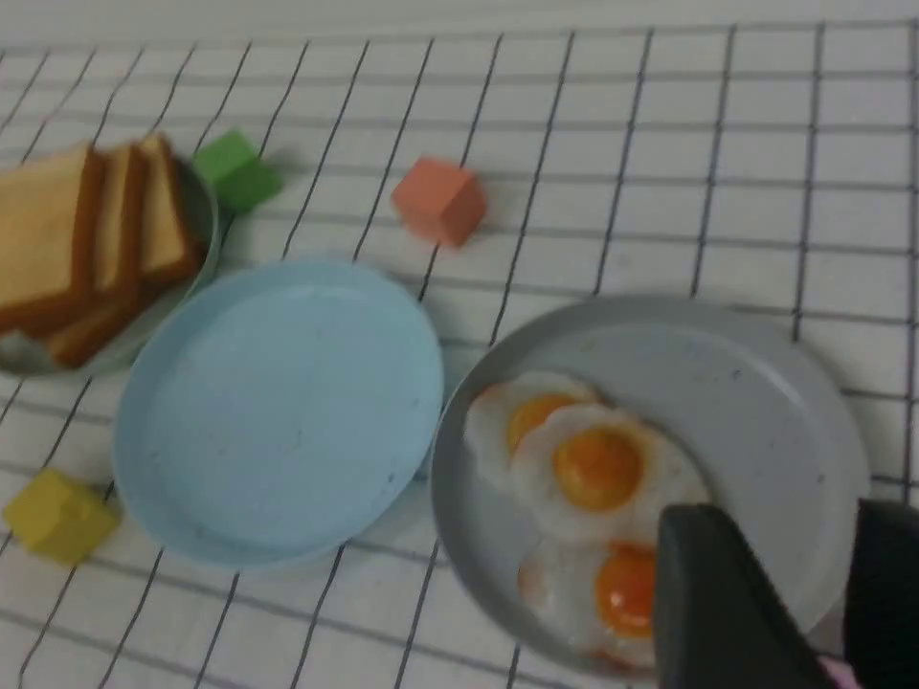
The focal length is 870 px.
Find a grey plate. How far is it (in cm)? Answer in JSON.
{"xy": [695, 365], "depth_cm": 41.4}
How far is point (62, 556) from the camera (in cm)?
45.1
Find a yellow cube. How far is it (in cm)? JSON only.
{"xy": [61, 520], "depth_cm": 43.8}
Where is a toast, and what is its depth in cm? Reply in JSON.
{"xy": [6, 264], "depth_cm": 49.2}
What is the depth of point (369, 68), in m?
0.589
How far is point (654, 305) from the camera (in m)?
0.423
